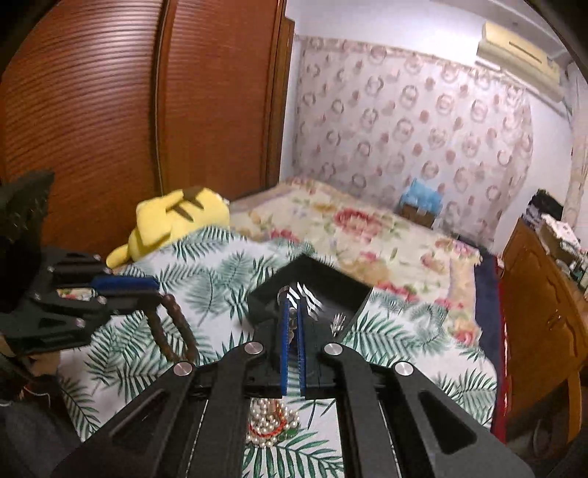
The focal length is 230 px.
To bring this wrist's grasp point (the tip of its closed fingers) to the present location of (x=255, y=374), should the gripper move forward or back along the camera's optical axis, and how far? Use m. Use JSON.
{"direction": "back", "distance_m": 0.060}

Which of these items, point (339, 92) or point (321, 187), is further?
point (339, 92)

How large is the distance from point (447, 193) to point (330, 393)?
2108 mm

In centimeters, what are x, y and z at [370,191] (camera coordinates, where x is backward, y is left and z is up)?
(-202.1, -73.3, 53.5)

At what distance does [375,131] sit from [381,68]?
0.63 m

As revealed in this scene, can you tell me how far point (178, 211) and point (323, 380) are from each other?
2.528ft

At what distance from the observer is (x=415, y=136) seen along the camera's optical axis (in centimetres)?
156.5

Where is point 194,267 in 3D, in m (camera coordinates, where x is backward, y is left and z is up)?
(-0.397, 0.185, -0.036)

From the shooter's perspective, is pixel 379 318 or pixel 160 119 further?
pixel 160 119

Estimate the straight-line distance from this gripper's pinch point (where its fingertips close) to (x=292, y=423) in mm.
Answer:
172

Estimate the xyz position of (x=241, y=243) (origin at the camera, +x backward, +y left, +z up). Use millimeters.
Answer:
(-468, 109, 10)

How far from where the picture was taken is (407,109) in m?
1.48

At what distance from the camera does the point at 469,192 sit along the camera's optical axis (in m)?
1.46

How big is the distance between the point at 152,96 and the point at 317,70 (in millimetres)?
1727

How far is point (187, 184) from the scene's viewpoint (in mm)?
949

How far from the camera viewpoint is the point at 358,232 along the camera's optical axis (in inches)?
43.79

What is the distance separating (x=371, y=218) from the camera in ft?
4.08

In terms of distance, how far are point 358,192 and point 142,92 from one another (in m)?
1.95

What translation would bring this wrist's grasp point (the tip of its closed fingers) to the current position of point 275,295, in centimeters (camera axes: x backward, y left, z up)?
(-21.2, 2.7, -3.5)

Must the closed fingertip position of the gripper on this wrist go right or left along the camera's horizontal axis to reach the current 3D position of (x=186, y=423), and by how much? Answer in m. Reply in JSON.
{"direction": "left", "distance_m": 0.032}

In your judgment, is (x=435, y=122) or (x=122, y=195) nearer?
(x=122, y=195)

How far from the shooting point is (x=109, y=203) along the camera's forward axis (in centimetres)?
66.6

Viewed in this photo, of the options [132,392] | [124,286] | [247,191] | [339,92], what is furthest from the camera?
[339,92]

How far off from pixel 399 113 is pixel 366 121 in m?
0.32

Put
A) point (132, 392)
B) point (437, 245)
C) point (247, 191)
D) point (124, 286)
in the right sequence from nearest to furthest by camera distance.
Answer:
1. point (124, 286)
2. point (132, 392)
3. point (437, 245)
4. point (247, 191)

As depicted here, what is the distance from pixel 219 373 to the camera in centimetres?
6.4

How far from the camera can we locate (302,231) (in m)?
1.05
